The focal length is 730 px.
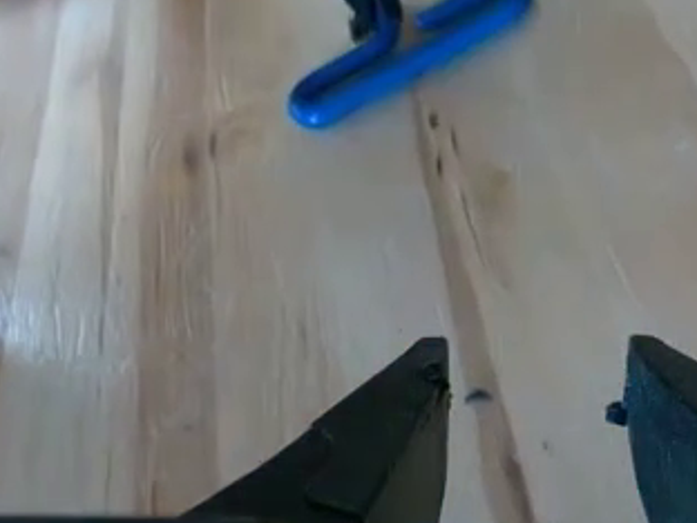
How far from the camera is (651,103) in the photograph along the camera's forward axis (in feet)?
0.729

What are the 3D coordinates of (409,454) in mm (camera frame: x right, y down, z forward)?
(6, 19, 72)

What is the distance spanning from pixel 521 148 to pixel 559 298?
5.9 centimetres

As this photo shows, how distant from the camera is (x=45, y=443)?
264 mm

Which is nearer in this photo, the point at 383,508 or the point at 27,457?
the point at 383,508

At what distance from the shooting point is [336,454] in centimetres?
7.0

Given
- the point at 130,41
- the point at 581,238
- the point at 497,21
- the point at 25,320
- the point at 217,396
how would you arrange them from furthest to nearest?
the point at 130,41, the point at 25,320, the point at 497,21, the point at 217,396, the point at 581,238

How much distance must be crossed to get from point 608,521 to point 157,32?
312 mm

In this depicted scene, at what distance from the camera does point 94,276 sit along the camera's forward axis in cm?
29.8

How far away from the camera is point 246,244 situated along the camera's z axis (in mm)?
271

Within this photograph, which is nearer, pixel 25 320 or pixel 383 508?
pixel 383 508

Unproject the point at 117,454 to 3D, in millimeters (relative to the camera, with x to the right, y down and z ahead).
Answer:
(-72, 61, 248)

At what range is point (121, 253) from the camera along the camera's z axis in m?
0.298

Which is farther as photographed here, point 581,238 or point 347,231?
point 347,231

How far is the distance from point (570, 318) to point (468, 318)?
31 mm

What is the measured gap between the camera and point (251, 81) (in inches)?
12.61

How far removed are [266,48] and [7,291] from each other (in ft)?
0.476

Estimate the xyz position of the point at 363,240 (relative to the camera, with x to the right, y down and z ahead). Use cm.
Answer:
(0.6, -0.7, 24.7)

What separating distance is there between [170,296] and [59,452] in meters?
0.061

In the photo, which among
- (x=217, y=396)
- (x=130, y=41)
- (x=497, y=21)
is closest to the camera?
(x=217, y=396)

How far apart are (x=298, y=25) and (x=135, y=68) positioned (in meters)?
0.087

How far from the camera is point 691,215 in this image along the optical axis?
19.7 centimetres

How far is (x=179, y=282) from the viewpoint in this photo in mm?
276
